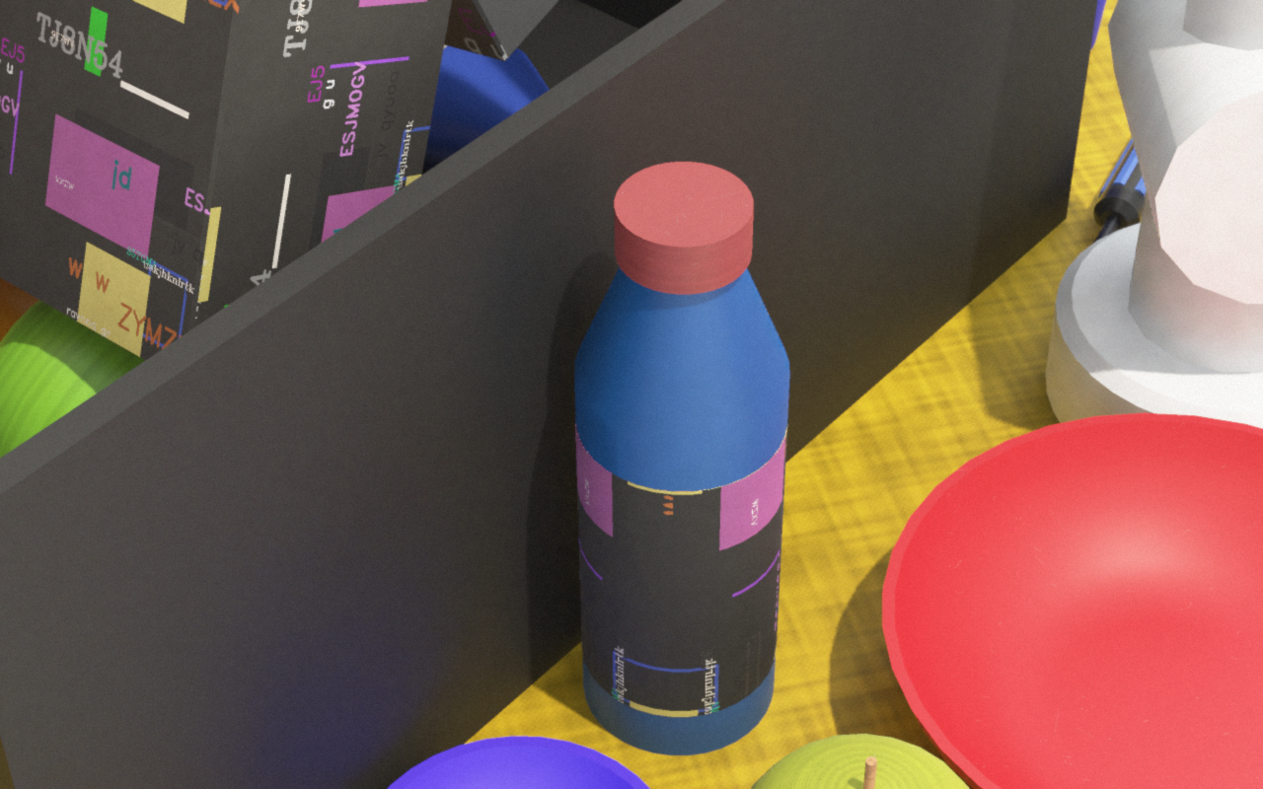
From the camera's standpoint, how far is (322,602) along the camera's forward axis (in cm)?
53.6

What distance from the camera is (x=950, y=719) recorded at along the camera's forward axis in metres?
0.598

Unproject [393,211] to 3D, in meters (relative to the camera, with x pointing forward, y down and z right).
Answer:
(0.500, -0.037, -0.049)

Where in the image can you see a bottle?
(681, 470)

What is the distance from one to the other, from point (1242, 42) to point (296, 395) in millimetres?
258

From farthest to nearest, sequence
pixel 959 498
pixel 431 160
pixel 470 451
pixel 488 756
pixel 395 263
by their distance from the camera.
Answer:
1. pixel 431 160
2. pixel 959 498
3. pixel 488 756
4. pixel 470 451
5. pixel 395 263

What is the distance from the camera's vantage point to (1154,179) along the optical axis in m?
0.612

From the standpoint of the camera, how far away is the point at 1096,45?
84.3cm

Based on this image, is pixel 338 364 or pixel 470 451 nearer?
pixel 338 364

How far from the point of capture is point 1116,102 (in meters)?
0.819

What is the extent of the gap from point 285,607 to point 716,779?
0.440ft

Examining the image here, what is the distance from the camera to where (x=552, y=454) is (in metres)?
0.586

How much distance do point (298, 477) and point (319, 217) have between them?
6.2 centimetres

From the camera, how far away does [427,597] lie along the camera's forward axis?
1.870ft

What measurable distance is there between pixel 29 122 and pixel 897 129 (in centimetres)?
23.4

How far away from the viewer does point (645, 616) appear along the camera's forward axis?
22.81 inches

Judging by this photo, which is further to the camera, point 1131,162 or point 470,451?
point 1131,162

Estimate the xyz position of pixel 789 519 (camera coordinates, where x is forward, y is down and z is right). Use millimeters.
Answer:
(673, 34, 44)
